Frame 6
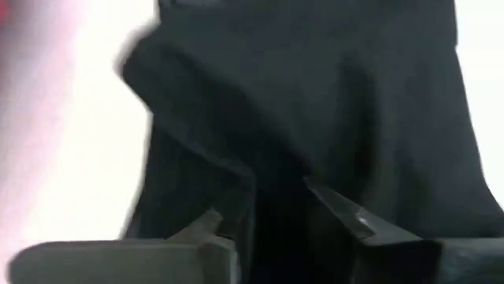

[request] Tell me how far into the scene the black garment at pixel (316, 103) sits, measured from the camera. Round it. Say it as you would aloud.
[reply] twelve centimetres
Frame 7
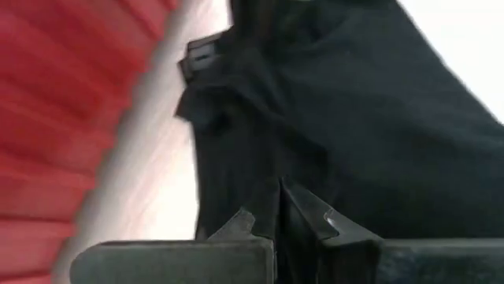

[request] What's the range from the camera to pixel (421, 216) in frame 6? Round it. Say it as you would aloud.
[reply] twelve centimetres
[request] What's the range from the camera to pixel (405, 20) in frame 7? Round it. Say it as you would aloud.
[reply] sixteen centimetres
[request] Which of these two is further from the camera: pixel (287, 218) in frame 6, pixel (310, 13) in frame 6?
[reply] pixel (310, 13) in frame 6
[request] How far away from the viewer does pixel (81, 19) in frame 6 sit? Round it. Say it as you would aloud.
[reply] seventeen centimetres
